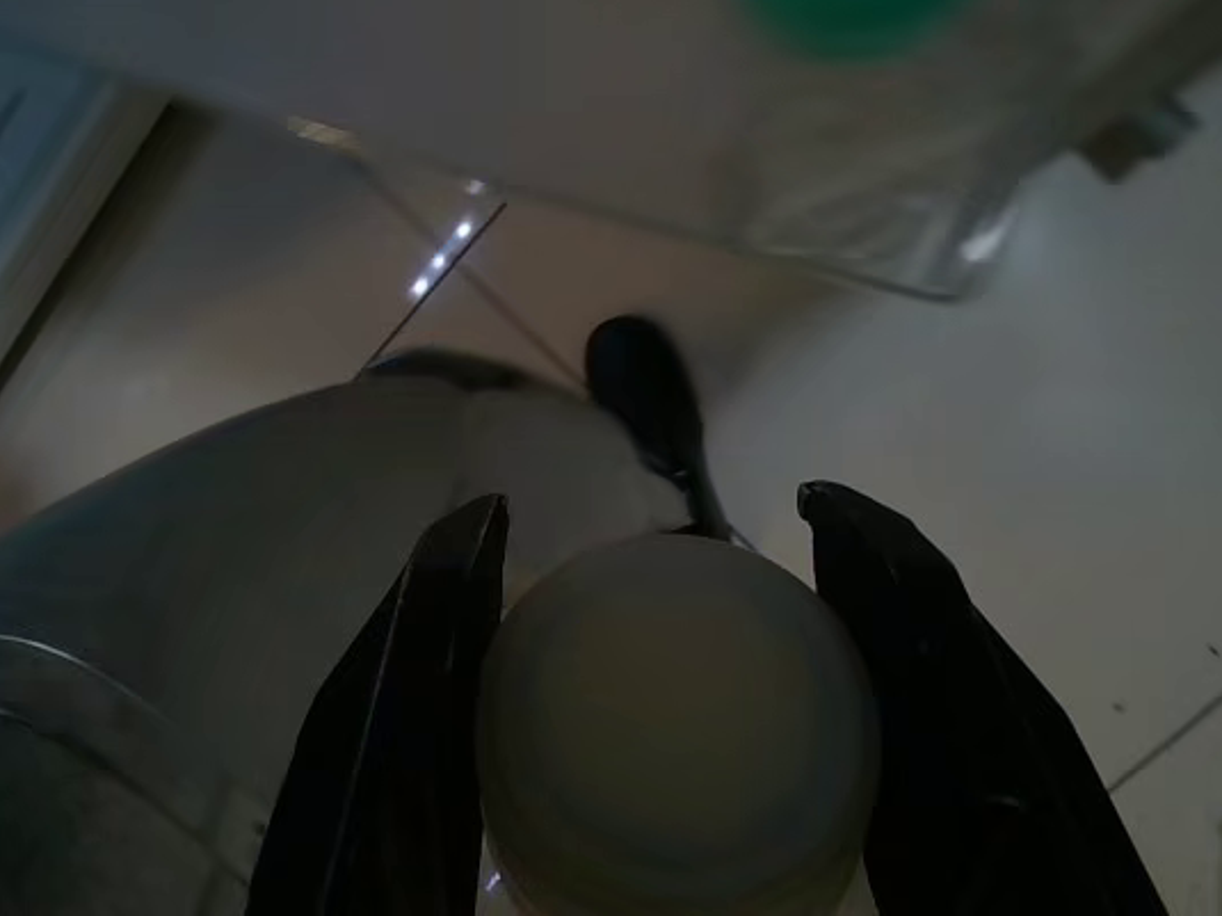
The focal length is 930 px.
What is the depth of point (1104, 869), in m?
0.063
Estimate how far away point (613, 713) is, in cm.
7.7
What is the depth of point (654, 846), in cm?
7.0
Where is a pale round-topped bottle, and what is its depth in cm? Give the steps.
Pixel: (679, 720)
Edges: (478, 725), (878, 725)
Span in the image = 878 - 478 = 400 px
Real span ≈ 3.4 cm
Distance from the camera = focal length · real span / span in the image = 930 · 3.4 / 400 = 7.9 cm
